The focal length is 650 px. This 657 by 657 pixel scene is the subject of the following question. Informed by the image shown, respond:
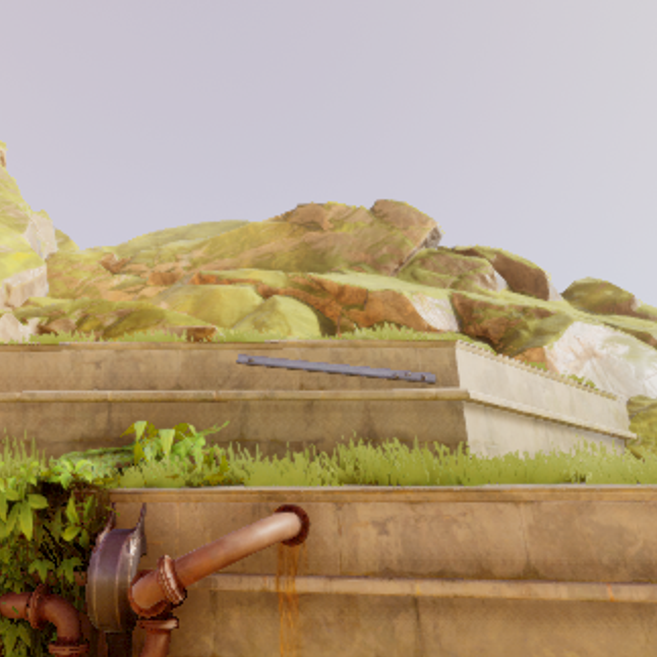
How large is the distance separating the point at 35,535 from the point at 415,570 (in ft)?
8.47

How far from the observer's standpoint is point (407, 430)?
6.83 meters

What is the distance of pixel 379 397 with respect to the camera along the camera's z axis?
6790mm

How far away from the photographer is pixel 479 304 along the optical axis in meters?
15.6

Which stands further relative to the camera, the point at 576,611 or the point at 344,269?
the point at 344,269

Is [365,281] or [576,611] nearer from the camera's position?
[576,611]

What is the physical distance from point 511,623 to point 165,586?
208cm

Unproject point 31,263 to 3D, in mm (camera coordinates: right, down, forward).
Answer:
(-8402, -1807, 17191)

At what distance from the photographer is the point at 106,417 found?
6.51m

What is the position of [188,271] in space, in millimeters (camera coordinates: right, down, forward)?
(-4165, -1689, 18641)

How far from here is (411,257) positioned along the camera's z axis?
19.0m

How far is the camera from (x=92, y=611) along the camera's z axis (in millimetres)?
4248

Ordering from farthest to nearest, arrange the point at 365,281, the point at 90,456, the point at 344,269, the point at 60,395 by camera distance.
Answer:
the point at 344,269 > the point at 365,281 > the point at 60,395 > the point at 90,456

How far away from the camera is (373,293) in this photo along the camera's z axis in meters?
15.0

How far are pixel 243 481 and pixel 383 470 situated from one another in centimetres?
107

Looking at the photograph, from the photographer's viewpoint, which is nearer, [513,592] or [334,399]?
[513,592]

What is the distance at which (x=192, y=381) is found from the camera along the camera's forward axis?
6714 mm

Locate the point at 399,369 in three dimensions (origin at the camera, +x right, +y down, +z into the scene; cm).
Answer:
(67, 38, 700)

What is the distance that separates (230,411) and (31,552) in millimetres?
2530

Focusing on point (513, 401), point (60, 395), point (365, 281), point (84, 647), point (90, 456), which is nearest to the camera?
point (84, 647)

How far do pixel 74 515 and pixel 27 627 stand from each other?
29.4 inches

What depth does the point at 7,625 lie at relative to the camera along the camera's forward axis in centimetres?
433

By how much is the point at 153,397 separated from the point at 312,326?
8.00 meters
